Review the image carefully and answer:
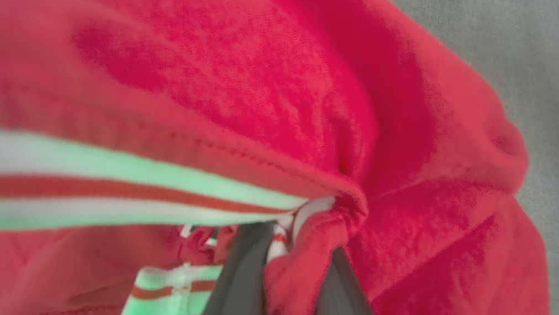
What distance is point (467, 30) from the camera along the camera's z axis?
7.02 inches

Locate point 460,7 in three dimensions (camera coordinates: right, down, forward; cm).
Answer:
(12.8, -10.7, 18.2)

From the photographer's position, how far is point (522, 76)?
17.4 cm

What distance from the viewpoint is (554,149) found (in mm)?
163

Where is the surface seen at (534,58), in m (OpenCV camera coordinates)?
(0.181, -0.070, 0.179)

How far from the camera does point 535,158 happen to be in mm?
159

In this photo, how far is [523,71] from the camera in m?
0.175

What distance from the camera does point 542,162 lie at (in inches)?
6.26

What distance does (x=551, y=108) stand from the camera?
17.1 cm

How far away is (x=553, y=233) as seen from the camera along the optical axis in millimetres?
146

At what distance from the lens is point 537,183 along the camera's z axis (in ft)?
0.506
